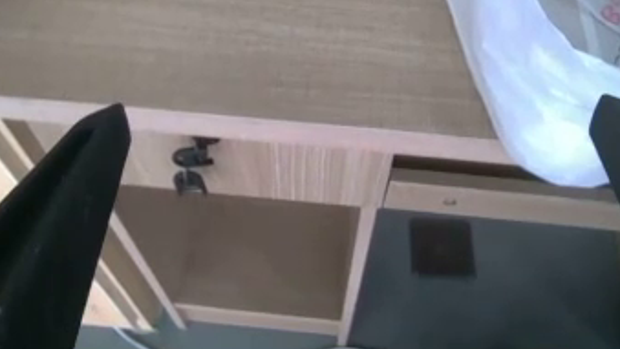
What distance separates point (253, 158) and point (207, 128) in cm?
6.9

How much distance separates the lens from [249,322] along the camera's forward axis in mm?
1014

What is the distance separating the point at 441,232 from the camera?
1.15 metres

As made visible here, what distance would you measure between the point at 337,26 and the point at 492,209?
211 millimetres

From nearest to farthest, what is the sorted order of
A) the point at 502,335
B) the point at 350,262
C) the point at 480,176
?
the point at 480,176
the point at 350,262
the point at 502,335

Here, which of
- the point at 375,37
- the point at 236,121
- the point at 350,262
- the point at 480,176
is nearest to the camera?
the point at 236,121

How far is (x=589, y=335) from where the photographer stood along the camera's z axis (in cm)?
105.2

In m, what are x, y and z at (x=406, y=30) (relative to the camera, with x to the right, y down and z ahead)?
(0.073, -0.109, 0.455)

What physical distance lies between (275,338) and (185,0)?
708mm

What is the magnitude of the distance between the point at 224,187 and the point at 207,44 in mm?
132

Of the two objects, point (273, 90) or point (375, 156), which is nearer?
point (273, 90)

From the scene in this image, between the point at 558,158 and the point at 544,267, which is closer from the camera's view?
the point at 558,158

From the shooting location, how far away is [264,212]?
3.369 feet

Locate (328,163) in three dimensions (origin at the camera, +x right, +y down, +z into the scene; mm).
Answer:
(14, -8, 483)

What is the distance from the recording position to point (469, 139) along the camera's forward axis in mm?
408

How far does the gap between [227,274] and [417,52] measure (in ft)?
2.02

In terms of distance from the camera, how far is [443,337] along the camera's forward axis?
1.04m

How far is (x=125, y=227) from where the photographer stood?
670 mm

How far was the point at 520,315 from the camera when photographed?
106.6 cm

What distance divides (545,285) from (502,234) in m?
0.12

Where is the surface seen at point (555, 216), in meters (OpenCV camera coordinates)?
(0.212, 0.037, 0.529)

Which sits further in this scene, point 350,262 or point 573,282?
point 573,282

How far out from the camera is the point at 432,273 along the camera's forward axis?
3.618 feet
